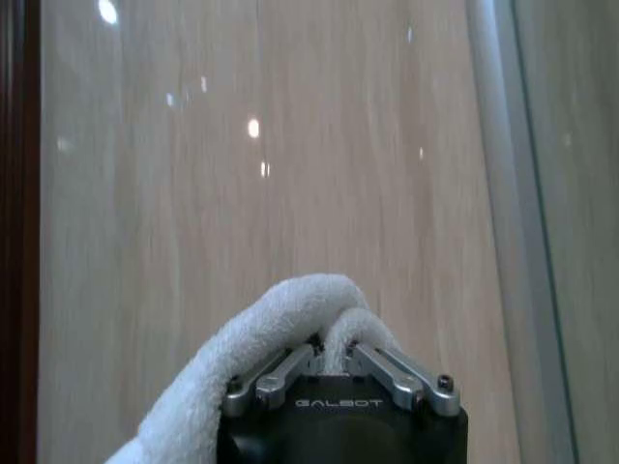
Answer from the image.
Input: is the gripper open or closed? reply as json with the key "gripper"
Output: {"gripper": "closed"}
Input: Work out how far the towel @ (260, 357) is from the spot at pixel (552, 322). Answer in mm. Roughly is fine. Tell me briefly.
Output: They're about 284 mm apart.
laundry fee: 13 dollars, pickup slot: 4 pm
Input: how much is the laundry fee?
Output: 13 dollars
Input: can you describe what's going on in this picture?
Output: a black and silver robot gripper is holding a fluffy white cloth that looks like a towel. behind it is a shiny, light wood-grain surface with small bright reflections. there's a dark reddish-brown edge on the left and a grey metallic strip on the right.
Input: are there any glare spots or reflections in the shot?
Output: yes, several small bright spots
